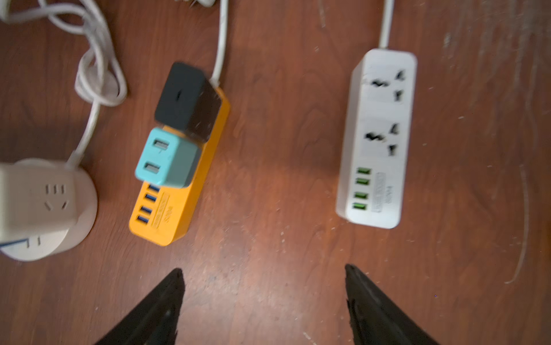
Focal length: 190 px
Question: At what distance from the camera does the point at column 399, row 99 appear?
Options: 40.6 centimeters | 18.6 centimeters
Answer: 18.6 centimeters

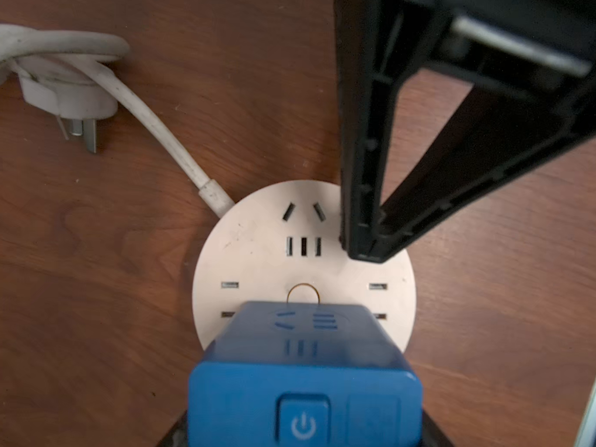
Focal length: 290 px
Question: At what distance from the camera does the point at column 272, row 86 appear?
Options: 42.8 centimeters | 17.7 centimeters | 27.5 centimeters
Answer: 17.7 centimeters

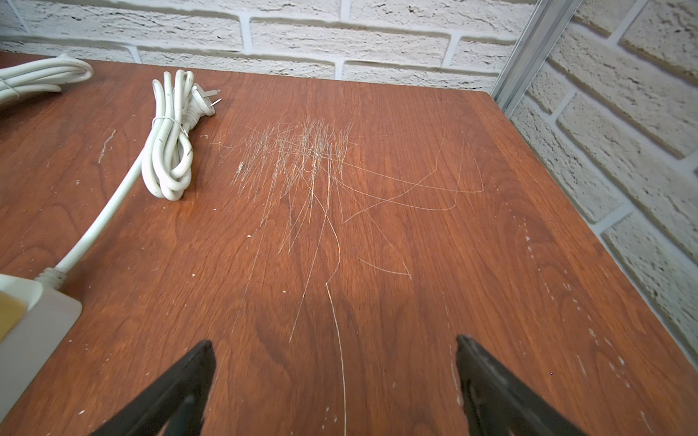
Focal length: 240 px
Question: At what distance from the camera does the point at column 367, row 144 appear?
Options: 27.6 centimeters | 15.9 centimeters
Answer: 27.6 centimeters

